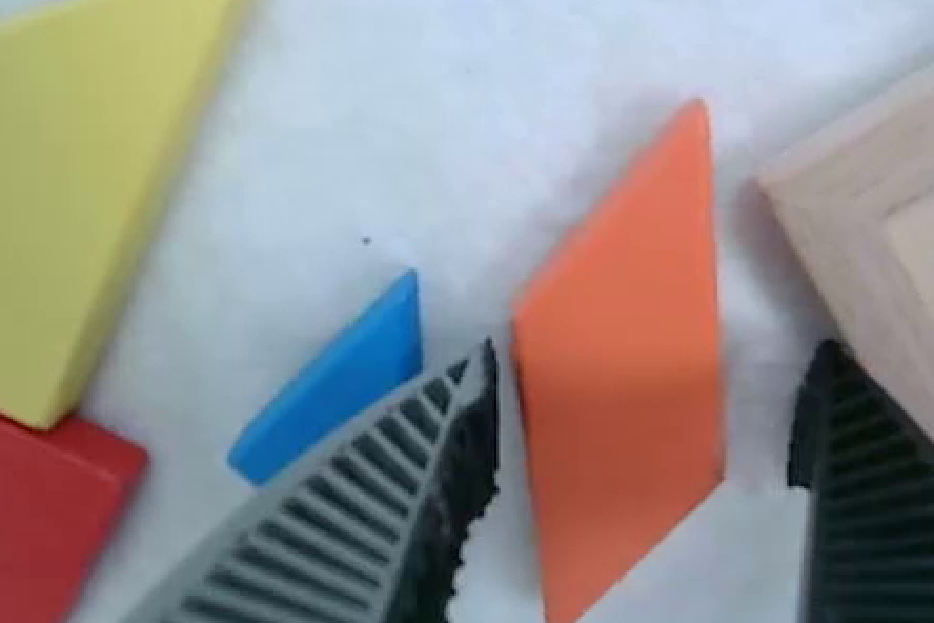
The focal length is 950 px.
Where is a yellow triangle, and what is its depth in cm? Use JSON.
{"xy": [36, 177], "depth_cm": 11.0}
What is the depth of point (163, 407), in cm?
12.9
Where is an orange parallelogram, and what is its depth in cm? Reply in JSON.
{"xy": [621, 356], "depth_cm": 11.8}
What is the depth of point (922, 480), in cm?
9.9
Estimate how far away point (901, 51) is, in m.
0.112
